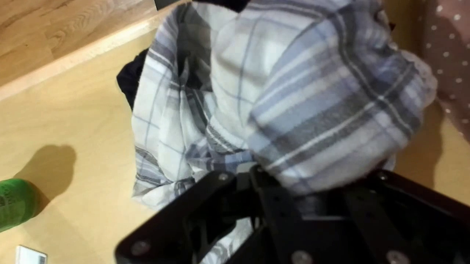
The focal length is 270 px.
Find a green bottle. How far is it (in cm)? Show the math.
Position in the image: (18, 197)
Edge pixels: (19, 179), (19, 224)
Size in pixels = 224 − 179 = 45 px
Physical size ≈ 6.2 cm
Distance = focal length × physical size / size in pixels = 270 × 6.2 / 45 = 37.2 cm
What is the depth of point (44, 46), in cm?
89.9
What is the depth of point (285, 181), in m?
0.118
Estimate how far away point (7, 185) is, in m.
0.368
